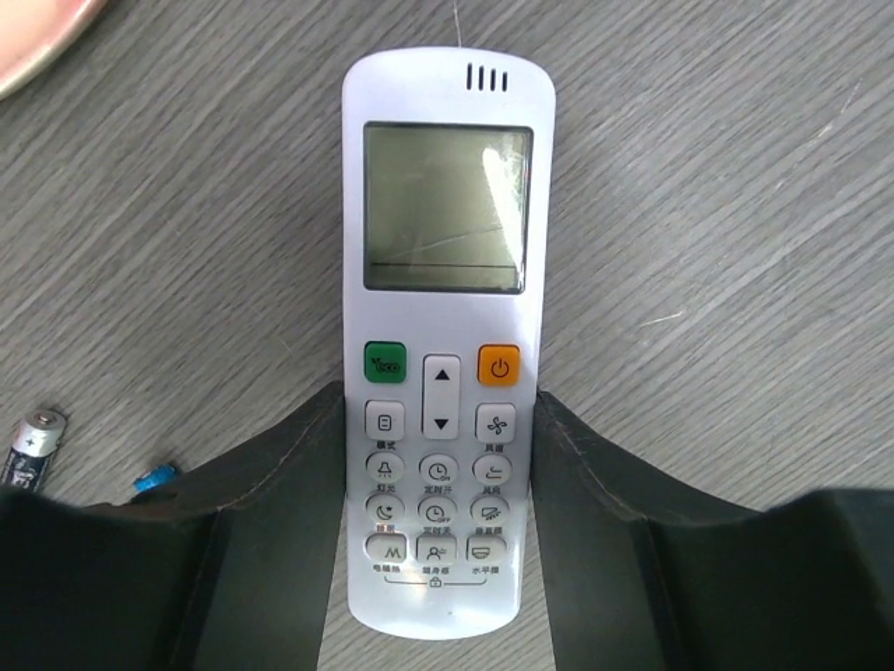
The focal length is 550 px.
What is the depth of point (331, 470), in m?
0.125
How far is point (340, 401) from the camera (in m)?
0.131
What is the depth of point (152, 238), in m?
0.141
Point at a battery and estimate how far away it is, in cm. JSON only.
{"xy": [42, 427], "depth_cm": 14.5}
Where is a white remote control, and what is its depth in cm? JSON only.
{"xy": [444, 126], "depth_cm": 11.5}
